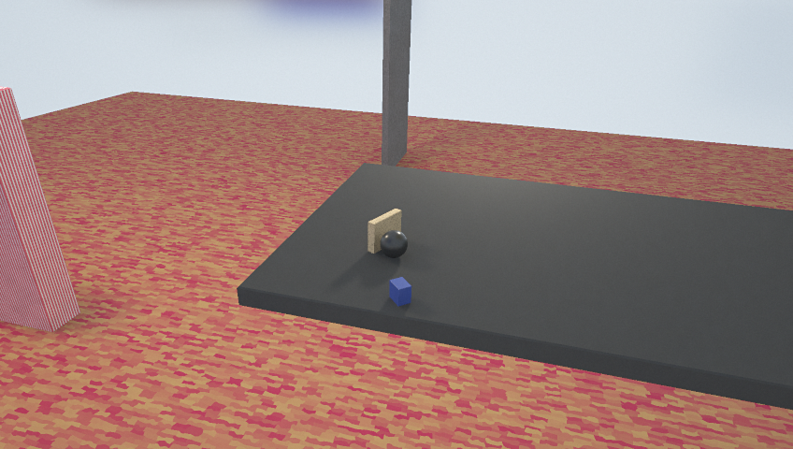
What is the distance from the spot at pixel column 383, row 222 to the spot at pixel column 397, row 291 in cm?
14.7 centimetres

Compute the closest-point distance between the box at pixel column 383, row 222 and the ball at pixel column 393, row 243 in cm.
0.5 centimetres

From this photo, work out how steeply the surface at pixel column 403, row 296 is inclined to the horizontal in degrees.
90 degrees

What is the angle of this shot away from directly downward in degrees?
64 degrees

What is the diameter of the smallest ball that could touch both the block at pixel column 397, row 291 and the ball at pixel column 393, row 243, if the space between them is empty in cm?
7.5 centimetres

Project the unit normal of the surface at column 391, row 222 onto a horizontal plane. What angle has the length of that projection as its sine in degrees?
89 degrees

